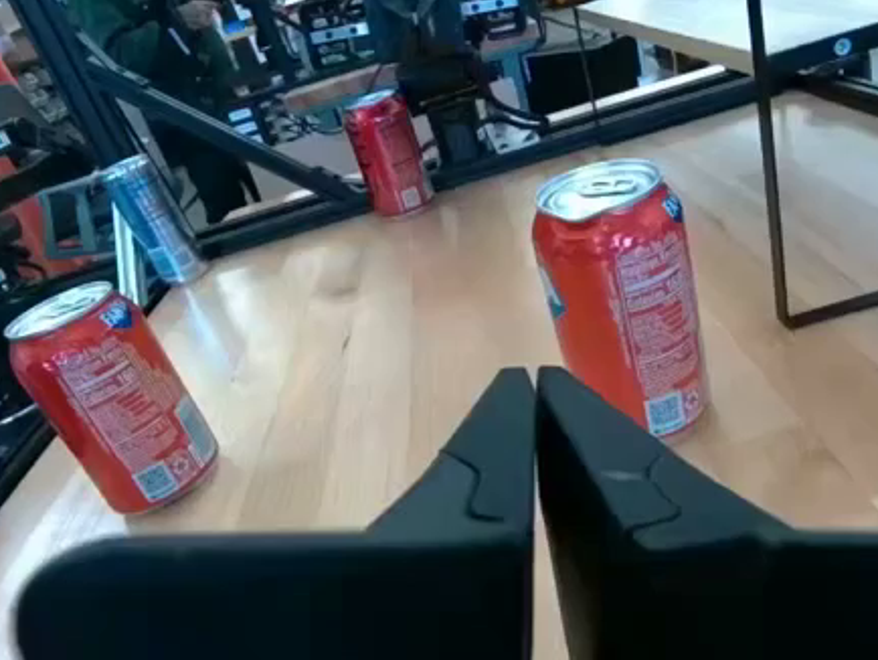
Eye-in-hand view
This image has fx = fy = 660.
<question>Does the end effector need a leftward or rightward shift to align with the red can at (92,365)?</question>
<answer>Left.</answer>
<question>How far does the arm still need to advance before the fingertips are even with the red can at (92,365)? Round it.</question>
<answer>19 centimetres.</answer>
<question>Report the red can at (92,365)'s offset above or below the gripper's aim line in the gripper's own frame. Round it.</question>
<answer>Down: 9 centimetres.</answer>
